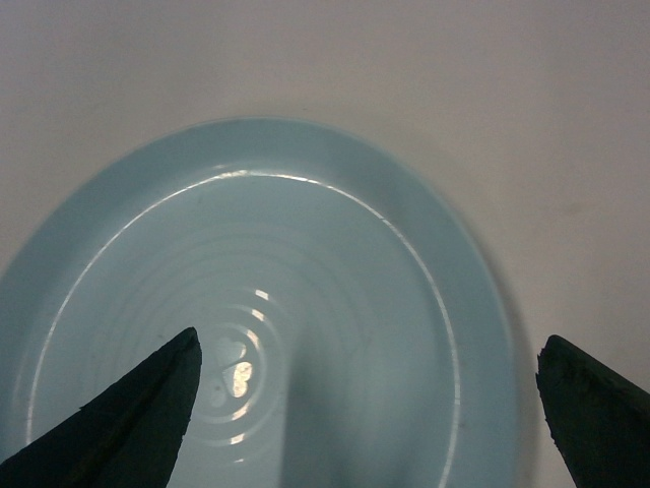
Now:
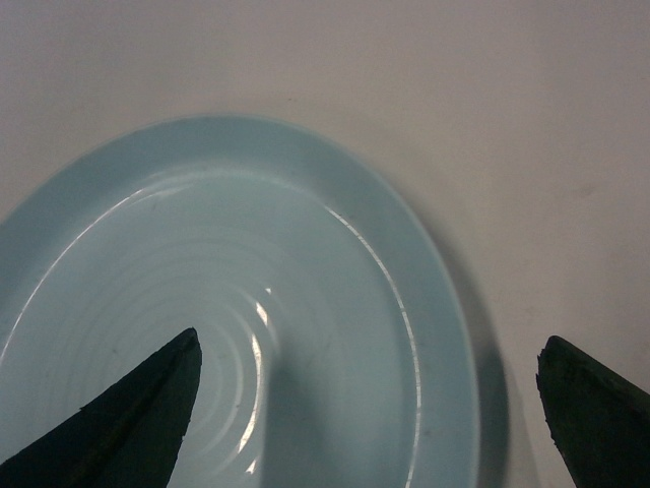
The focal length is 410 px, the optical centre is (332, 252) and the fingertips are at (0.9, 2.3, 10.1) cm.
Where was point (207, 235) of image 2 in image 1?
[244, 232]
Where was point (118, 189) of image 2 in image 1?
[156, 188]
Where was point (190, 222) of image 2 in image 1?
[227, 219]
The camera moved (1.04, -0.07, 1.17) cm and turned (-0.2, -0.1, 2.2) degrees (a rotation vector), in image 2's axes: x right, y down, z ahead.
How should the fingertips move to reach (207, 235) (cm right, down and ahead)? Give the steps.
In image 1: (244, 232)
Lens distortion: small
Without the rotation = (244, 232) rotated by (0.2, 0.1, -2.2) degrees = (244, 234)
Shift in x = 244 − 207 = 37 px
Pixels from centre = 244 − 332 = -88 px
Depth = (focal length × move right − pixels from centre × move ahead) / shift = (410 × 1.04 − (-88) × 1.17) / 37 = (426.4 − (-102.96)) / 37 = 529.36 / 37 = 14.3 cm
Right of the camera = (x − centre x) × depth / focal length = (207 − 332) × 14.3 / 410 = -4.4 cm
Down from the camera = (y − centre y) × depth / focal length = (235 − 252) × 14.3 / 410 = -0.6 cm
Offset = (right, down, depth) − fingertips = (-4.4, -0.6, 14.3) − (0.9, 2.3, 10.1) = (-5.3, -2.9, 4.2) cm
Between the fingers? no
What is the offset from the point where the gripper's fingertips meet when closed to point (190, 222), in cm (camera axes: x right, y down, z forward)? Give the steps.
In image 1: (227, 219)
Lens distortion: small
Without the rotation = (227, 219) rotated by (0.2, 0.1, -2.2) degrees = (227, 222)
Shift in x = 227 − 190 = 37 px
Pixels from centre = 227 − 332 = -105 px
Depth = (focal length × move right − pixels from centre × move ahead) / shift = (410 × 1.04 − (-105) × 1.17) / 37 = (426.4 − (-122.85)) / 37 = 549.25 / 37 = 14.8 cm
Right of the camera = (x − centre x) × depth / focal length = (190 − 332) × 14.8 / 410 = -5.1 cm
Down from the camera = (y − centre y) × depth / focal length = (222 − 252) × 14.8 / 410 = -1.1 cm
Offset = (right, down, depth) − fingertips = (-5.1, -1.1, 14.8) − (0.9, 2.3, 10.1) = (-6.0, -3.4, 4.7) cm
Between the fingers? no
